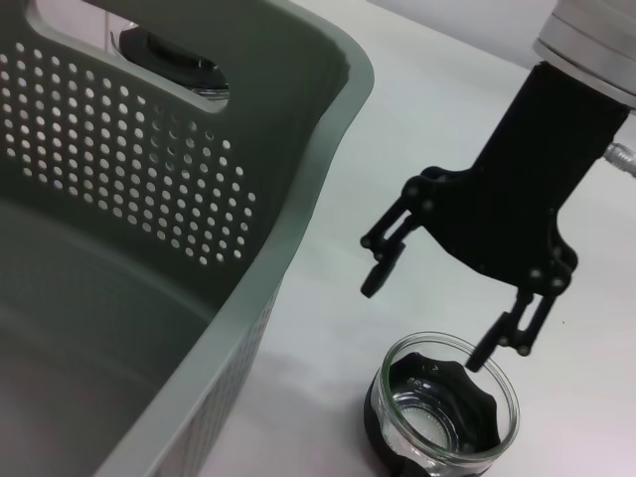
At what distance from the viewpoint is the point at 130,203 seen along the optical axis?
13.89 inches

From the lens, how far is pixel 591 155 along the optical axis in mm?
225

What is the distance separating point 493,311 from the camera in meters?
0.436

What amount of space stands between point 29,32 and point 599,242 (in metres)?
0.461

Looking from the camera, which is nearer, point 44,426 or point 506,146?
point 506,146

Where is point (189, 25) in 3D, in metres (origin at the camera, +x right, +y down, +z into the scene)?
(-0.055, -0.098, 0.274)

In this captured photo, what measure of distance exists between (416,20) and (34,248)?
603 mm

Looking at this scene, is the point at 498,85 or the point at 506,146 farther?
the point at 498,85

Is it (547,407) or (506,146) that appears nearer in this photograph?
(506,146)

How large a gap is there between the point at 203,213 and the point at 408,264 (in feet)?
0.586

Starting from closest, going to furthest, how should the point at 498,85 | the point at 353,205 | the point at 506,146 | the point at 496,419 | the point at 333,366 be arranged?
the point at 506,146 → the point at 496,419 → the point at 333,366 → the point at 353,205 → the point at 498,85

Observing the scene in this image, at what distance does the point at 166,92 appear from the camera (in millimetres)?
301

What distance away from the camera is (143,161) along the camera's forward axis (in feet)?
1.088

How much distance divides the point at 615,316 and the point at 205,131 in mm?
345

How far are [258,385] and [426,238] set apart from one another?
0.644 feet

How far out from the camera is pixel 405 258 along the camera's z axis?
0.452 metres

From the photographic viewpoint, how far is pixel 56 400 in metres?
0.309

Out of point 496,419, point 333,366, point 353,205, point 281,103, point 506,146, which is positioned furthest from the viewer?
point 353,205

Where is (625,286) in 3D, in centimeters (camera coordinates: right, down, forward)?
(25.3, 3.6, 49.3)

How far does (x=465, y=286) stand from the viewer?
0.447 metres

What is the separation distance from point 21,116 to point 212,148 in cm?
12.1

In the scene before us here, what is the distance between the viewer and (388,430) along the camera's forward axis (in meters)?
0.306

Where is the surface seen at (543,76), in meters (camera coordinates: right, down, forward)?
(0.083, -0.060, 0.219)
